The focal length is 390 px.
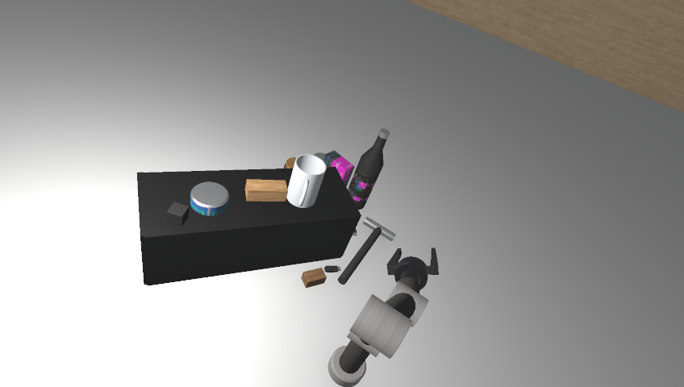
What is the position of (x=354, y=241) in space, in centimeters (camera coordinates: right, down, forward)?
(3.9, 15.0, 122.5)

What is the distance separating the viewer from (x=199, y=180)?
38.39 inches

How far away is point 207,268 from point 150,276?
5.00 inches

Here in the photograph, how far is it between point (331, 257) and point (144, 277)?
0.48 metres

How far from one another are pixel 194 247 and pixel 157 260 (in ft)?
0.27

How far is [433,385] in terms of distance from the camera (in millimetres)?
954

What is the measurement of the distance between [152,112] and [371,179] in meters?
0.82

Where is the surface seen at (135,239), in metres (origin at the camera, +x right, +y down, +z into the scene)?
(-0.533, 0.117, 1.010)

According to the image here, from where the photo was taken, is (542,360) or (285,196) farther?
(542,360)

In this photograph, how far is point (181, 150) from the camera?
1299 mm

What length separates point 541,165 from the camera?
1.97 metres

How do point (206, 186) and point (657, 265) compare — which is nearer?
point (206, 186)

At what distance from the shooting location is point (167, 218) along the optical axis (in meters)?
0.85

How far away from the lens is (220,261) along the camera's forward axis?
3.164ft

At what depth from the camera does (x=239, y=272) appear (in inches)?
40.34

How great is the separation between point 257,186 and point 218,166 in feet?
1.28

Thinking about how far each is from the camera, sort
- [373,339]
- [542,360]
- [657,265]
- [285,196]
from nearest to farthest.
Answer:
[373,339] → [285,196] → [542,360] → [657,265]

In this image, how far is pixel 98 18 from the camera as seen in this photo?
5.794 feet

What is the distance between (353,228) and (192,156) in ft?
2.00

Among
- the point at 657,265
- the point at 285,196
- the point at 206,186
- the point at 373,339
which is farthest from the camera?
the point at 657,265

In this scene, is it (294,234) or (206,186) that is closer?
(206,186)

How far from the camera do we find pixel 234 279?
3.306ft

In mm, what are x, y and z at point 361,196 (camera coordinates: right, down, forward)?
(65, 9, 1291)
